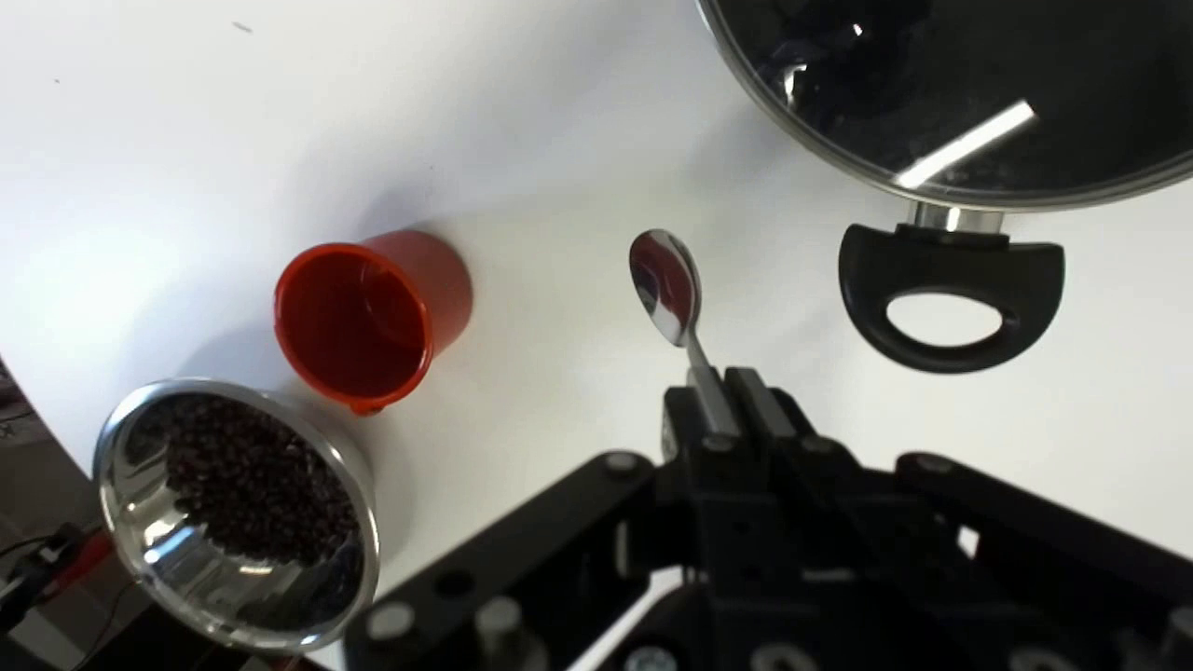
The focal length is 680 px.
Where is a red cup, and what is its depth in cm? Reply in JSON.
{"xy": [370, 296], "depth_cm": 43.0}
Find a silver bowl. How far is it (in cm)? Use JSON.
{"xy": [267, 607], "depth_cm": 48.2}
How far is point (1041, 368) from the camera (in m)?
0.384
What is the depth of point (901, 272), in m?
0.269
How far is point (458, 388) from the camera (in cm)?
45.2
